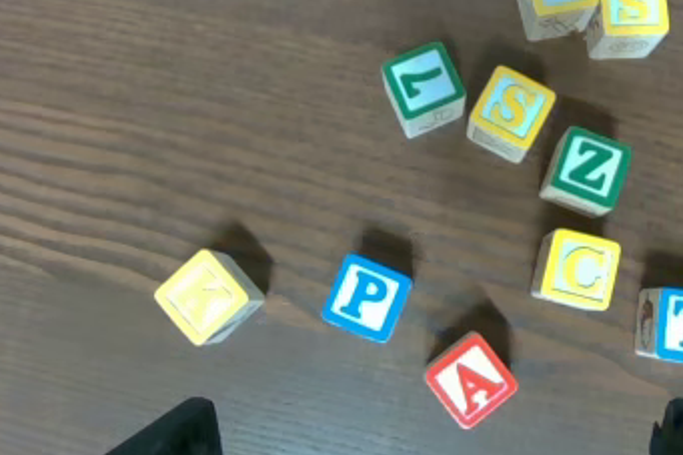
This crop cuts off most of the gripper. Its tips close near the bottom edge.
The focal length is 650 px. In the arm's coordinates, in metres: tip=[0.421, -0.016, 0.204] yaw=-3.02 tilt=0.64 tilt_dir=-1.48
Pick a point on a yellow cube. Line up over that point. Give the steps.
Yellow cube: at (513, 107)
Where the gripper would land: (419, 364)
Error right in the picture ≈ 0.041 m
Error up in the picture ≈ 0.113 m
Picture right, in the arm's axes = (cos(yaw), sin(yaw)) = (cos(-3.02), sin(-3.02)) = (-0.993, -0.121)
Picture up, in the arm's axes = (-sin(yaw), cos(yaw)) = (0.121, -0.993)
Move = error right × picture right + error up × picture up = 0.041 × (-0.993, -0.121) + 0.113 × (0.121, -0.993) = (-0.027, -0.117) m
Target = tip + move = (0.421, -0.016) + (-0.027, -0.117) = (0.394, -0.133) m
Distance to move = √((-0.027)² + (-0.117)²) = 0.120 m
Lined up before moving (within 0.02 m)? 0.120 ≥ 0.02, so no
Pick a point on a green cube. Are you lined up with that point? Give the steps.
Green cube: at (583, 179)
Where the gripper would land: (419, 364)
Error right in the picture ≈ 0.071 m
Error up in the picture ≈ 0.081 m
Picture right, in the arm's axes = (cos(yaw), sin(yaw)) = (cos(-3.02), sin(-3.02)) = (-0.993, -0.121)
Picture up, in the arm's axes = (-sin(yaw), cos(yaw)) = (0.121, -0.993)
Move = error right × picture right + error up × picture up = 0.071 × (-0.993, -0.121) + 0.081 × (0.121, -0.993) = (-0.061, -0.089) m
Target = tip + move = (0.421, -0.016) + (-0.061, -0.089) = (0.360, -0.105) m
Distance to move = √((-0.061)² + (-0.089)²) = 0.108 m
Lined up (within 0.02 m)? 0.108 ≥ 0.02, so no
